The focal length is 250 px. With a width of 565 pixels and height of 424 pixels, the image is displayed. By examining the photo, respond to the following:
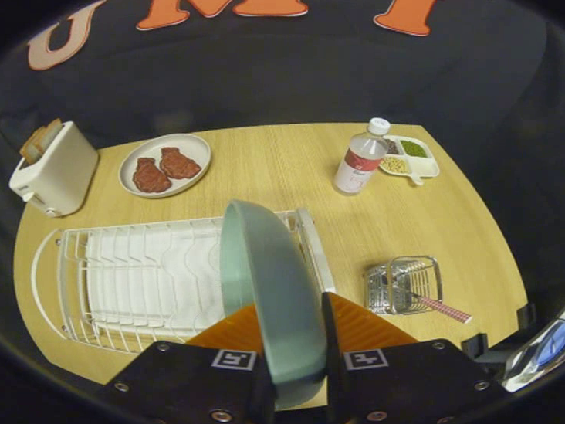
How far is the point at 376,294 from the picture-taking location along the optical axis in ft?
1.110

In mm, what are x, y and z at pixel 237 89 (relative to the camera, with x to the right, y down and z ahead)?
(-103, -311, 494)

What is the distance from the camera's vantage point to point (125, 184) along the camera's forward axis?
413mm

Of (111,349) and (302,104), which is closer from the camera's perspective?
(111,349)

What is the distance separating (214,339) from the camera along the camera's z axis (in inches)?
3.59

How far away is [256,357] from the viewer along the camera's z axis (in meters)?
0.075

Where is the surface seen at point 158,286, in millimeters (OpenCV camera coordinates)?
(-190, 130, 338)

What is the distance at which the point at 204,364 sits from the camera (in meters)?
0.068

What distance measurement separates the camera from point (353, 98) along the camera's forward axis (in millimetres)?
561

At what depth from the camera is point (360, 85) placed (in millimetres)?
527

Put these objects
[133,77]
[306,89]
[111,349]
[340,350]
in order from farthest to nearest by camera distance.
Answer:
1. [306,89]
2. [133,77]
3. [111,349]
4. [340,350]

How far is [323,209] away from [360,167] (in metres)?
0.112

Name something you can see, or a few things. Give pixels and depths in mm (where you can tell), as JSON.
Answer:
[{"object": "shiny metal wire basket", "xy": [404, 284]}, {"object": "white coated-wire dish rack", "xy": [134, 286]}, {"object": "pale wood-grain bench", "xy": [289, 170], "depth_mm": 483}, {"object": "clear plastic bottle", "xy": [360, 158]}]

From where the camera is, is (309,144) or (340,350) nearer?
(340,350)

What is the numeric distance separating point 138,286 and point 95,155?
1.197 ft

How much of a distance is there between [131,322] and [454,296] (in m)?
0.545

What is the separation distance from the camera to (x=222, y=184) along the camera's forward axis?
45.4 cm

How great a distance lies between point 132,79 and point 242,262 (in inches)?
19.78
